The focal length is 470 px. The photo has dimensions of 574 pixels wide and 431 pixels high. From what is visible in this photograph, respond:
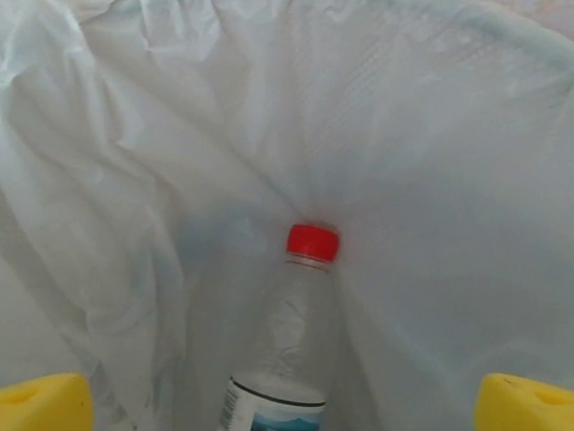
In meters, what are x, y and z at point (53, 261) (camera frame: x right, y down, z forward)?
(-0.105, 0.021, 0.209)

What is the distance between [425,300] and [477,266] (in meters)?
0.04

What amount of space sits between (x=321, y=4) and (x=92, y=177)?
0.12 metres

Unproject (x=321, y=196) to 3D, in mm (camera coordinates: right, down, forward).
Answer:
(20, -11, 273)

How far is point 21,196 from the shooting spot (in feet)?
0.61

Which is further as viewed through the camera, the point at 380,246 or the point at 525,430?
the point at 380,246

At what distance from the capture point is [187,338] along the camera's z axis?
31.6 centimetres

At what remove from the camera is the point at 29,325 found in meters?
0.20

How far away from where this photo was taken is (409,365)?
237 mm

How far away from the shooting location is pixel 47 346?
0.21 m

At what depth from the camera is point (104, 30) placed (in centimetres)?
18.0

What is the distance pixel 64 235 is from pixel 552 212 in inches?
7.81

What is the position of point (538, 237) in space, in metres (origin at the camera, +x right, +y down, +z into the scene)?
(0.092, 0.008, 0.172)

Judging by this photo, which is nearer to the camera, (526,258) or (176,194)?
(526,258)

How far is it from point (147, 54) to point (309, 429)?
210 millimetres

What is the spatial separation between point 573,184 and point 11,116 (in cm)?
19.9

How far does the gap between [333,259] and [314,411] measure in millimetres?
89

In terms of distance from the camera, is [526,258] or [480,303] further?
[480,303]

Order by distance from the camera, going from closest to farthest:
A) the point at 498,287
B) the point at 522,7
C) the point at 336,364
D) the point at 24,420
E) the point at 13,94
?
the point at 24,420
the point at 13,94
the point at 498,287
the point at 522,7
the point at 336,364

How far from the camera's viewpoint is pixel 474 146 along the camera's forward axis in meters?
0.19

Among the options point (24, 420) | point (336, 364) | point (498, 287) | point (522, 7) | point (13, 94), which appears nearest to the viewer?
point (24, 420)

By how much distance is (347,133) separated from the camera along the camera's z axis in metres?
0.23

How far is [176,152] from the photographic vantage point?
9.01 inches
